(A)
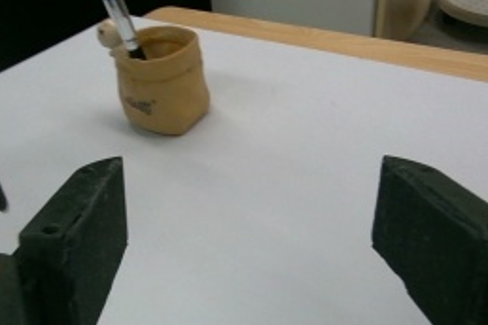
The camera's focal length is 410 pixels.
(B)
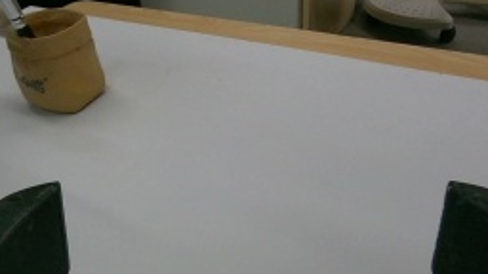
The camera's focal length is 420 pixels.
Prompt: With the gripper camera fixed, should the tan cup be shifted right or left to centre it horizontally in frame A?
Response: right

